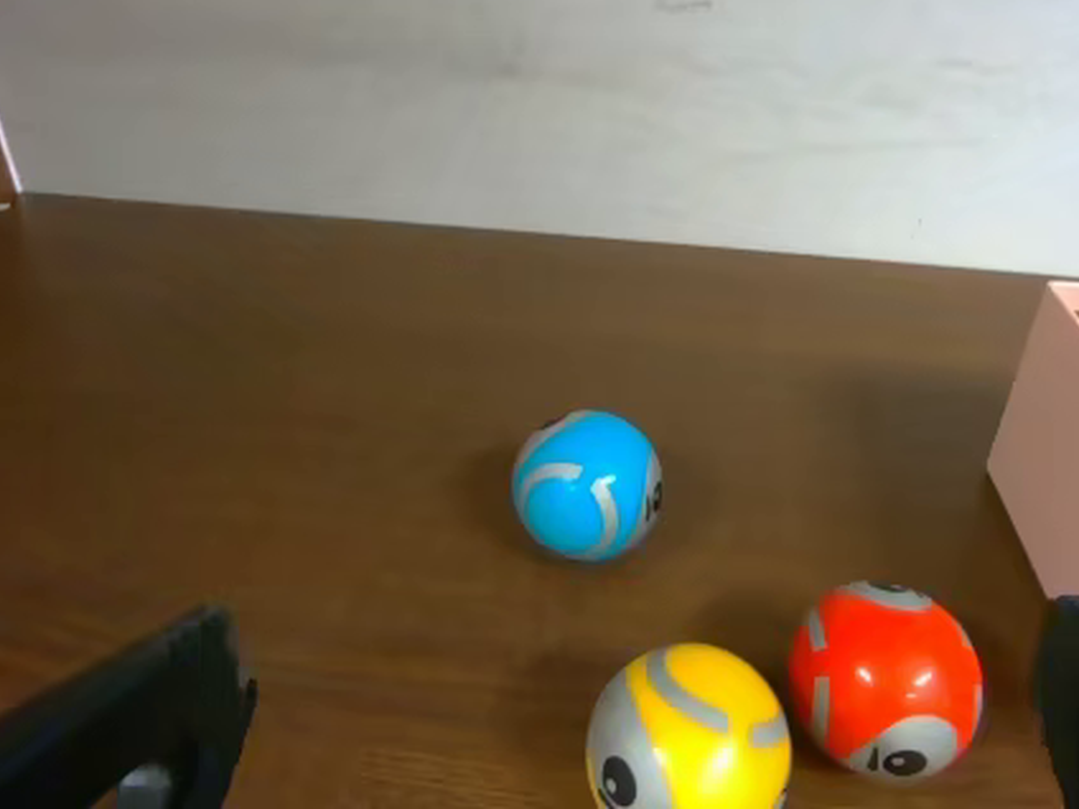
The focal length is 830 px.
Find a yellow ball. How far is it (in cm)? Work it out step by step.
Location: (688, 749)
Opposite edges: (591, 726), (785, 726)
Span in pixels = 785 - 591 = 194 px
Physical span ~ 5.5 cm
Distance from the camera = focal length * physical span / span in pixels = 830 * 5.5 / 194 = 23.5 cm
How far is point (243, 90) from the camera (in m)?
0.619
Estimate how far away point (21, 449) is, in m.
0.393
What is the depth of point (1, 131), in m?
0.657
